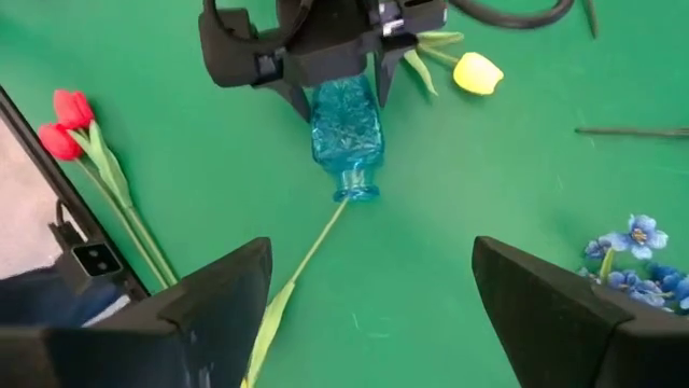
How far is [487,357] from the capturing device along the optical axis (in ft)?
1.205

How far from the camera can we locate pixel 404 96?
38.4 centimetres

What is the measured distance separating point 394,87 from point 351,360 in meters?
0.304

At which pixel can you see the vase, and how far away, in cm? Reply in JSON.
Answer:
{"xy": [347, 136], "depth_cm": 34.8}

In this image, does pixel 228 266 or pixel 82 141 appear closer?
pixel 228 266

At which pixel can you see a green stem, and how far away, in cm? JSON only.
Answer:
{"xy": [307, 259], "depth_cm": 39.0}

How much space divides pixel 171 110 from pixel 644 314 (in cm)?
45.3

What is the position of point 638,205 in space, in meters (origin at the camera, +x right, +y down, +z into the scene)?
(0.303, 0.015, 0.355)

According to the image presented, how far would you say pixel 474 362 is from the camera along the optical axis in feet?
1.209

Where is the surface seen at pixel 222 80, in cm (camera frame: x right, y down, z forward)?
(-9.4, -8.6, 27.1)

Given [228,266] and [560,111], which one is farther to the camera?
[560,111]

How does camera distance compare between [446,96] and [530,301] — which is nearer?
[530,301]

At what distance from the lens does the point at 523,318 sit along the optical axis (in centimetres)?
8.3

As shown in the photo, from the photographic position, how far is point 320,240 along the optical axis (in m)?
0.390

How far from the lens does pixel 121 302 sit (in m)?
0.415

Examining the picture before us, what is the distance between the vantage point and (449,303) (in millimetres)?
373

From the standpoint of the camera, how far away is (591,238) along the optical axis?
35.9 centimetres

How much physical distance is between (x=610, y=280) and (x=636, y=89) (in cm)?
19.8

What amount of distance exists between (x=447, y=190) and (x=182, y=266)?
31.5 centimetres
